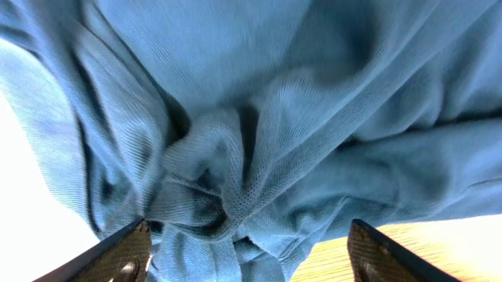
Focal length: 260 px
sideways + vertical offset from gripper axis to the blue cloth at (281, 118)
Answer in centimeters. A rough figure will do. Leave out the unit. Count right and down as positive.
1, -3
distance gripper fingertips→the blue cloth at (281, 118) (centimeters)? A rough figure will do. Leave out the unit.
5
